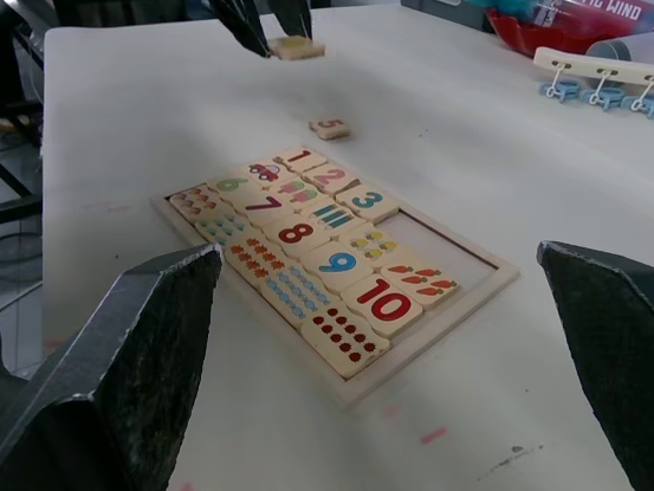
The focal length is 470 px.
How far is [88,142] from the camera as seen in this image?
380 millimetres

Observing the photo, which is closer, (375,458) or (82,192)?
(375,458)

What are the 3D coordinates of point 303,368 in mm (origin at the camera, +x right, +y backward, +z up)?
(-10, -202, -53)

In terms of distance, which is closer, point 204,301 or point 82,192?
point 204,301

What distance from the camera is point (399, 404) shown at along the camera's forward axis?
0.190 m

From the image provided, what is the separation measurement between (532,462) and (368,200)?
0.177m

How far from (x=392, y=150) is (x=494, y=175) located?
8.2 cm

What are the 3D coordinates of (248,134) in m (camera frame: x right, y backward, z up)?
(-0.067, -0.389, 0.095)

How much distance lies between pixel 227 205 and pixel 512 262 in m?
0.177

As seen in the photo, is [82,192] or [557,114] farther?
[557,114]

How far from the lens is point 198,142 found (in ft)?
1.237

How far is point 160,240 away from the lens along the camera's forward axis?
275 millimetres

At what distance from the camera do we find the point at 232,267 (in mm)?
252

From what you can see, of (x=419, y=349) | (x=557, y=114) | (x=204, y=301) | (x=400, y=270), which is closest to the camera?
(x=204, y=301)

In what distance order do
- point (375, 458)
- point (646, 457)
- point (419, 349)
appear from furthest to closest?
1. point (419, 349)
2. point (375, 458)
3. point (646, 457)

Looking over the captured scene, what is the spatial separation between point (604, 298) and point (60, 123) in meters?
0.457

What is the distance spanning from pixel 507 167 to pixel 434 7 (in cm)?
51.4

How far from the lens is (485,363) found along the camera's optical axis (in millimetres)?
204

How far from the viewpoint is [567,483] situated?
16.4cm

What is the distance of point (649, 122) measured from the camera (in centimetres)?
40.6

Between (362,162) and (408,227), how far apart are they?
3.55 inches

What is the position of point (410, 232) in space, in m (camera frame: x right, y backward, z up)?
(0.051, -0.278, 0.008)

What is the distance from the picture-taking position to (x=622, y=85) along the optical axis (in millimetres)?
434
